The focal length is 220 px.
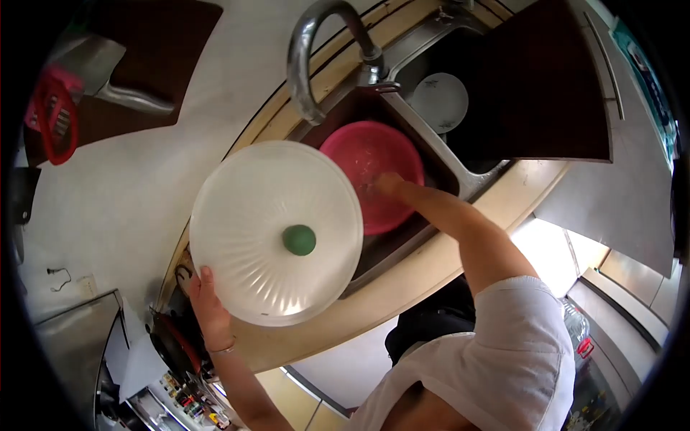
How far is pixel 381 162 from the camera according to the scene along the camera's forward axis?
575 mm

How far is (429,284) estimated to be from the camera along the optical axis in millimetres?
430

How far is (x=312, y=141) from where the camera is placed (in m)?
0.521

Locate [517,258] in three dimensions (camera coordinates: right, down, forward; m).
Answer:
(0.194, 0.059, 0.199)

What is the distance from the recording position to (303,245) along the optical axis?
0.316 metres

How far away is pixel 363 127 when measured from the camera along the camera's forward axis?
1.793 ft

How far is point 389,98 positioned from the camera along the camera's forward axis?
0.420 m

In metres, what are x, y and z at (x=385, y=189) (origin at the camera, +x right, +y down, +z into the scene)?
(0.084, -0.046, 0.523)

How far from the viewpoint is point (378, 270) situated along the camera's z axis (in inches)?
18.34

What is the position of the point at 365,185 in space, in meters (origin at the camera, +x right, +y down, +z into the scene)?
(0.036, -0.056, 0.543)

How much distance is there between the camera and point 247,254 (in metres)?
0.300

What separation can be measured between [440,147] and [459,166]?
2.13 inches

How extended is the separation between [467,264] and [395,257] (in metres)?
0.213

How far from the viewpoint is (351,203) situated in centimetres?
44.5
